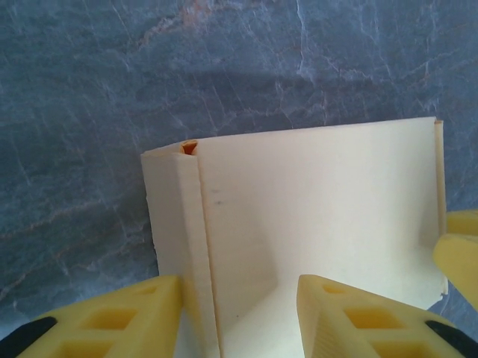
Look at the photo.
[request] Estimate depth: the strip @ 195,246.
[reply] Approx. 0.085 meters.
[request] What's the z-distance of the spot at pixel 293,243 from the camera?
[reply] Approx. 0.104 meters.
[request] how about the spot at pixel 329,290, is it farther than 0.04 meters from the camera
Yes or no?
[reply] Yes.
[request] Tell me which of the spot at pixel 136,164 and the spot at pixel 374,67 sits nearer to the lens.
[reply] The spot at pixel 136,164.
